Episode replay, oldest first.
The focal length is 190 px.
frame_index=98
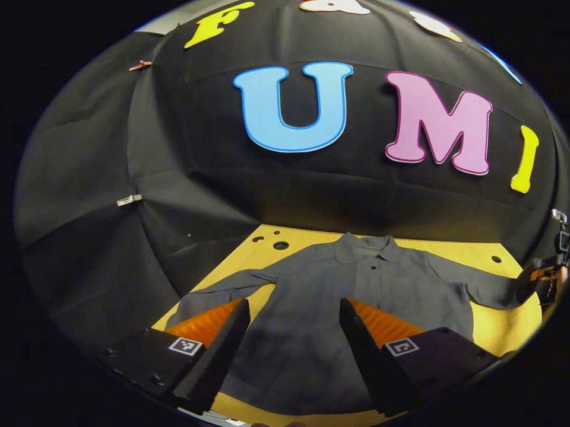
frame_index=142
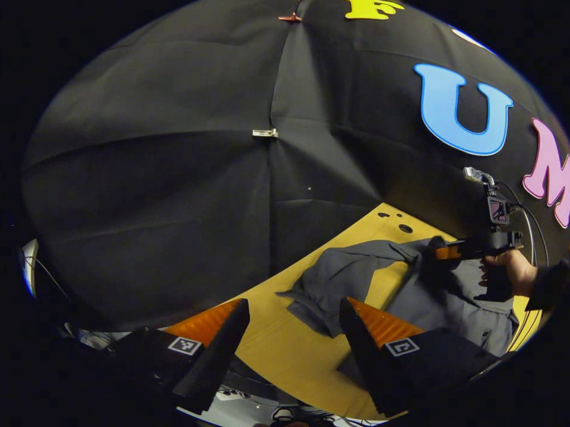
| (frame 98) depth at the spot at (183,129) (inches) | 22.8 |
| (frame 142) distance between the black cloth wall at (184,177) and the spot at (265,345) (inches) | 20.5 |
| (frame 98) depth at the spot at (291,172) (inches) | 22.3 |
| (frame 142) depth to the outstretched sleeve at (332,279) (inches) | 12.8 |
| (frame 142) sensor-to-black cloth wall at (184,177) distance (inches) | 19.7 |
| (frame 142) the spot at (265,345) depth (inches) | 8.2 |
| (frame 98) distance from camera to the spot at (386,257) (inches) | 19.3 |
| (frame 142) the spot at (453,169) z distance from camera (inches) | 15.8 |
